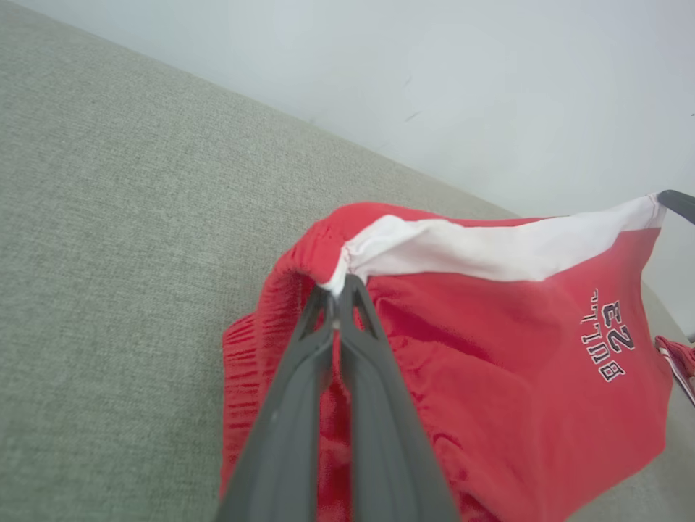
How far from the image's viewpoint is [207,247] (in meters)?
0.170

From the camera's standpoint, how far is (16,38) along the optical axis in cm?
20.3

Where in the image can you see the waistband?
(339, 273)

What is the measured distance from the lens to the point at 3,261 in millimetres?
121

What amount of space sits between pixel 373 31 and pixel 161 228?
14.62 inches

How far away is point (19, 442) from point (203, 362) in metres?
0.060

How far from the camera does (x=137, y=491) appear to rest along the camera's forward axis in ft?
0.338

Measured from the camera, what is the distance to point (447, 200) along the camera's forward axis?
36.4 centimetres

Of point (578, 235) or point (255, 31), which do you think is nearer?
point (578, 235)

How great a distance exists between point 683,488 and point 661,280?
0.781 m

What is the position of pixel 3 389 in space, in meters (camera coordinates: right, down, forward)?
(-0.109, 0.041, 0.100)

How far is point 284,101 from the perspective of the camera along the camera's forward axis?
1.504 feet

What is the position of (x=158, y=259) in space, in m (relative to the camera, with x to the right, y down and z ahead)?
(-0.085, -0.001, 0.153)

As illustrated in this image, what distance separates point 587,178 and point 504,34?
1.004ft

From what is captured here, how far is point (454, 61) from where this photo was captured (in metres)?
0.444

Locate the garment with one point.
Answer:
(505, 362)

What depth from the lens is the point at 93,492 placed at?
9.8 cm

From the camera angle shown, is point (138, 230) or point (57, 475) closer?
point (57, 475)

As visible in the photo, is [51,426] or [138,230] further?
[138,230]
